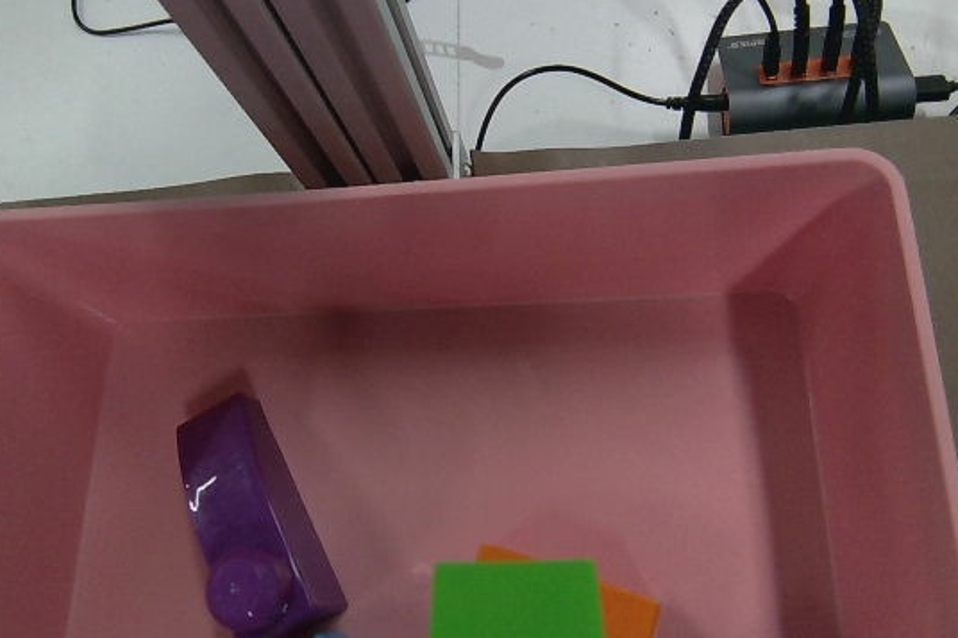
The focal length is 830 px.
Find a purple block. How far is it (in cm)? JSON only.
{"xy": [252, 517], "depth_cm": 30.3}
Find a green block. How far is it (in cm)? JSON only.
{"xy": [515, 635], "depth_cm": 15.1}
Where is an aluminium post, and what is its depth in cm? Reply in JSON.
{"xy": [276, 33], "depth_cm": 24.9}
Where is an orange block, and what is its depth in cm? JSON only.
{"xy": [637, 622], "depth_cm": 27.1}
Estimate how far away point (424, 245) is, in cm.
30.3
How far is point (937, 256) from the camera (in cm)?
32.6
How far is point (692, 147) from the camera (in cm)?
36.6
